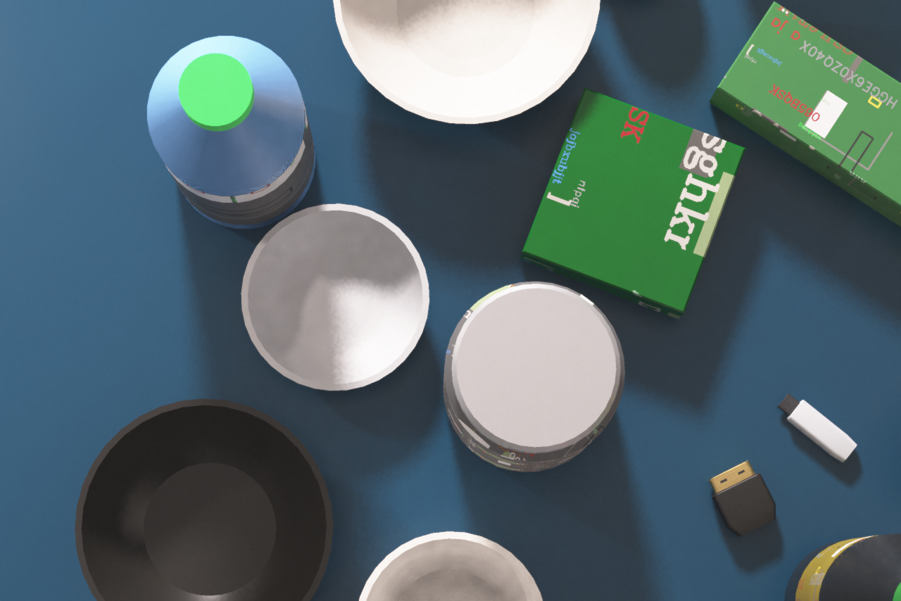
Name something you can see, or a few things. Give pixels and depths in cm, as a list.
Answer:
- plug (742,499): 128.5 cm
- box (632,203): 128.2 cm

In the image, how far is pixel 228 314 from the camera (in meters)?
1.304

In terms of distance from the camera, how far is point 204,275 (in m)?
1.306

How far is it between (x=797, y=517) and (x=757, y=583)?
3.6cm

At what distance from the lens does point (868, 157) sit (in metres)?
1.275

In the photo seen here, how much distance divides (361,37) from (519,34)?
0.252ft

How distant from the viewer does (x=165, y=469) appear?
4.231 feet

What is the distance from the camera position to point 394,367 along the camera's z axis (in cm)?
127.8

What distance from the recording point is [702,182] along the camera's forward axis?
1283 millimetres

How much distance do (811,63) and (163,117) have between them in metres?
0.306

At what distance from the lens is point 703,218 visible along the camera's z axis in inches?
50.45

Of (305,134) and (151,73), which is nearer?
(305,134)

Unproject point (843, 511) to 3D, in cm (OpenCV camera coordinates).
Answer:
(18.2, 9.8, 129.7)

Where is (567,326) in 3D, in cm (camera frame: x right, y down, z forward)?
(4.9, 1.1, 117.9)

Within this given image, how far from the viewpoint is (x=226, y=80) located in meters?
1.133

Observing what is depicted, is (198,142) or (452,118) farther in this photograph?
(452,118)
